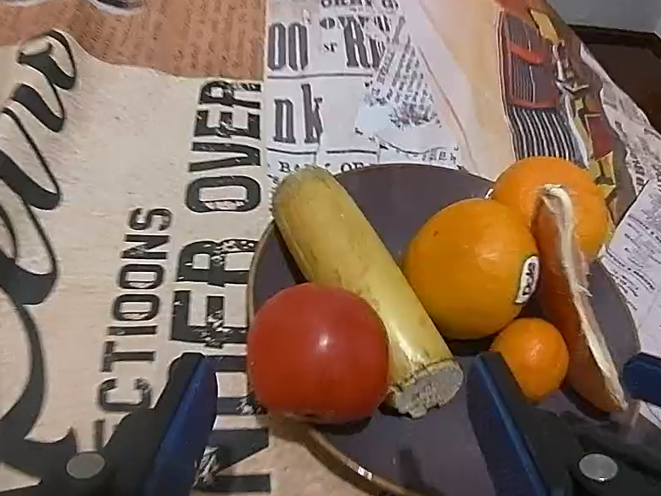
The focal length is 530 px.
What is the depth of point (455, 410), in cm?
21.1
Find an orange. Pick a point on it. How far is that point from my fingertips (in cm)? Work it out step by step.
Where the fingertips would meet: pixel (343, 365), depth ≈ 13.1 cm
Orange: pixel (469, 262), depth ≈ 20.4 cm
Forward = object depth - fingertip depth = 20.4 - 13.1 = 7.3 cm
Right of the fingertips ≈ 5.0 cm
Down from the fingertips ≈ -2.1 cm
Distance = sqrt(forward^2 + right^2 + down^2) = sqrt(7.3^2 + 5.0^2 + (-2.1)^2) = 9.1 cm
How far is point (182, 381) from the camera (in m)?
0.103
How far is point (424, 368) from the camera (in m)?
0.185
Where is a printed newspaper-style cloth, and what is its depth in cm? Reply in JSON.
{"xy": [23, 208], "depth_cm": 23.2}
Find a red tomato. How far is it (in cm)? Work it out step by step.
Position in the image: (317, 343)
Opposite edges: (247, 353), (388, 353)
Size in pixels = 388 - 247 = 141 px
Actual size ≈ 4.5 cm
Distance = focal length * actual size / size in pixels = 530 * 4.5 / 141 = 16.9 cm
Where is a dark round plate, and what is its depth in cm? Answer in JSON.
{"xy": [426, 459], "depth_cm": 18.6}
